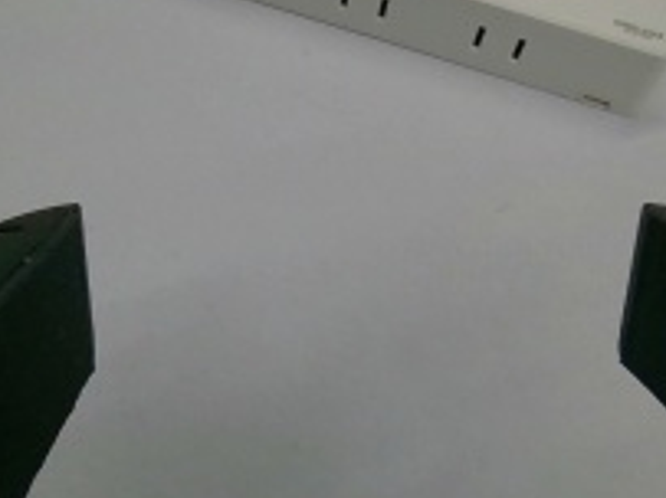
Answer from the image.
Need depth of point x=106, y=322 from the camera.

approx. 15.9 cm

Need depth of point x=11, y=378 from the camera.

approx. 8.0 cm

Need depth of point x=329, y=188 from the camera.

approx. 19.2 cm

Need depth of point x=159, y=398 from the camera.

approx. 15.1 cm

